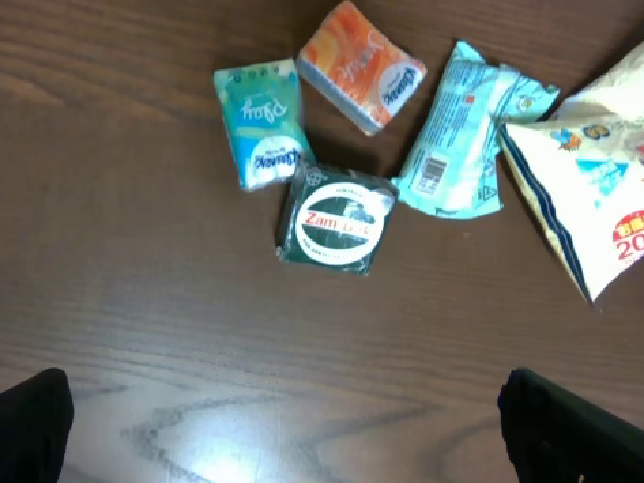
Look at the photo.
The forward distance from the fingertips along the approach axis to the orange pack is 9.0 inches.
To face the teal packet located at (488, 95) head-on, the hand should translate 5.3 inches to the right and 1.1 inches up.
The lateral offset of the orange pack from the gripper fingertips is 2.1 inches to the right.
